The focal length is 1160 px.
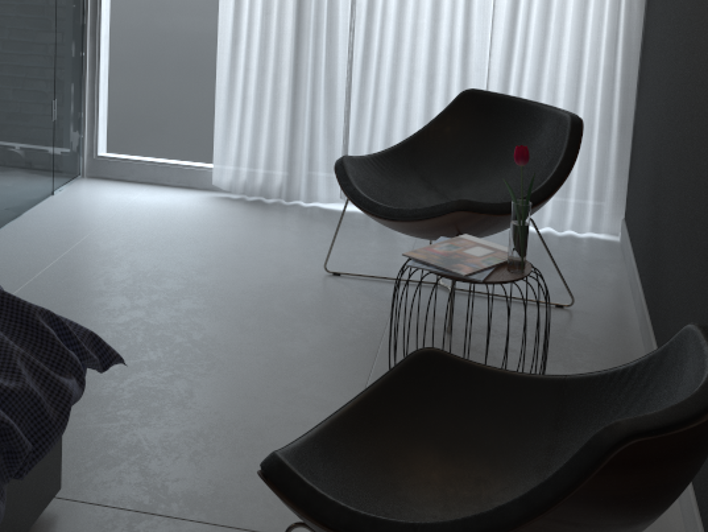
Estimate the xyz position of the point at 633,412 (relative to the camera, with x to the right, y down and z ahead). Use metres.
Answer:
(0.55, 0.28, 2.44)

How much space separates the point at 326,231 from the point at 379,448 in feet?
8.24

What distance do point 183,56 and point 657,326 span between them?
2591mm

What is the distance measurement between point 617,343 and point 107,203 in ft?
7.61

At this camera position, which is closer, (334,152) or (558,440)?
(558,440)

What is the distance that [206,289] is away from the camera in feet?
14.0

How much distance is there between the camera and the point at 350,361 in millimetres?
3766

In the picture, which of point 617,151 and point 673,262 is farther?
point 617,151

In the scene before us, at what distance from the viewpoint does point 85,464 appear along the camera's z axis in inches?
120

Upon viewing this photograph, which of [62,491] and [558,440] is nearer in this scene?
[558,440]

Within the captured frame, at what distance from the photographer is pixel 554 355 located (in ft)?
12.9

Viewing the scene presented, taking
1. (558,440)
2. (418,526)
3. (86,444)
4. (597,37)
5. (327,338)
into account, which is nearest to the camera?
(418,526)

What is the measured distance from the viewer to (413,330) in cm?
404

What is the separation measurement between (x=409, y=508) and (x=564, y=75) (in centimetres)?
302

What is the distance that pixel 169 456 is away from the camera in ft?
10.2

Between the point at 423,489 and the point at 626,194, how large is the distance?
9.59ft

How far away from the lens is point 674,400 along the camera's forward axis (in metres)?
2.33

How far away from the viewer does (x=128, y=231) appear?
482 cm

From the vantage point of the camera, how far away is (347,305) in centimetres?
421

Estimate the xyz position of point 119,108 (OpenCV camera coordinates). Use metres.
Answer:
(-1.12, -0.74, 5.49)

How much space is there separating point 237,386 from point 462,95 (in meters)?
1.67

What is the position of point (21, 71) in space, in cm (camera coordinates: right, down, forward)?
(-137, -79, 469)

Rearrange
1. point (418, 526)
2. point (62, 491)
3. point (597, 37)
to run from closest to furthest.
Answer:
point (418, 526) → point (62, 491) → point (597, 37)
